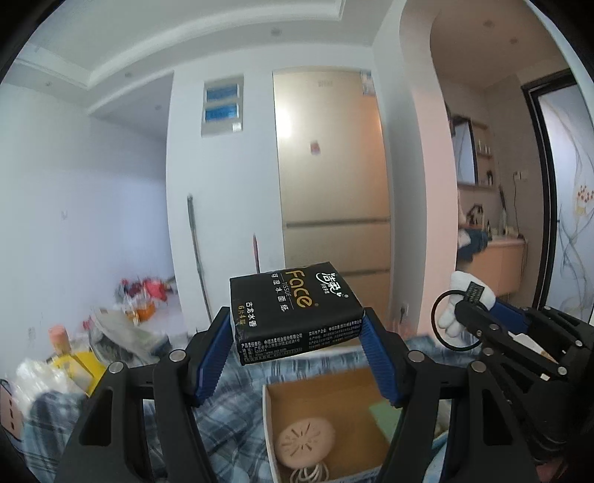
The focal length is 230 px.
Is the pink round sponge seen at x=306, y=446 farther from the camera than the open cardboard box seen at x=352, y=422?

Nope

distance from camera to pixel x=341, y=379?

About 32.8cm

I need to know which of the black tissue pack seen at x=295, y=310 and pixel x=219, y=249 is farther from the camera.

Pixel x=219, y=249

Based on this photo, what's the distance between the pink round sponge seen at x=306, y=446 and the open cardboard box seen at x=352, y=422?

About 9.7cm

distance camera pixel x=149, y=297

About 220.1cm

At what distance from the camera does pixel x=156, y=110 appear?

About 201.0cm

